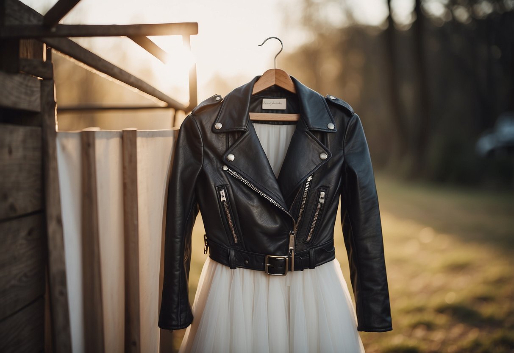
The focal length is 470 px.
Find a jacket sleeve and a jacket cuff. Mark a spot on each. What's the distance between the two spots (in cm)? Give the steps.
Jacket sleeve: at (364, 232), depth ~ 130.8 cm
Jacket cuff: at (174, 326), depth ~ 125.9 cm
Gap in the image plane ~ 57.5 cm
Depth gap = 130.8 - 125.9 = 4.9 cm
Total distance = sqrt(gap in the image plane**2 + depth gap**2) = sqrt(57.5**2 + 4.9**2) = 57.7 cm
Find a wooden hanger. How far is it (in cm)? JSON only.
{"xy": [270, 82], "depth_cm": 134.0}
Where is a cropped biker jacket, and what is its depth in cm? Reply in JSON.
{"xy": [273, 202], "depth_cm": 124.4}
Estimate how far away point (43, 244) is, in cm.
113.3
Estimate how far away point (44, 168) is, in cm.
109.9
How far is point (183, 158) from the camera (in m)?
1.297
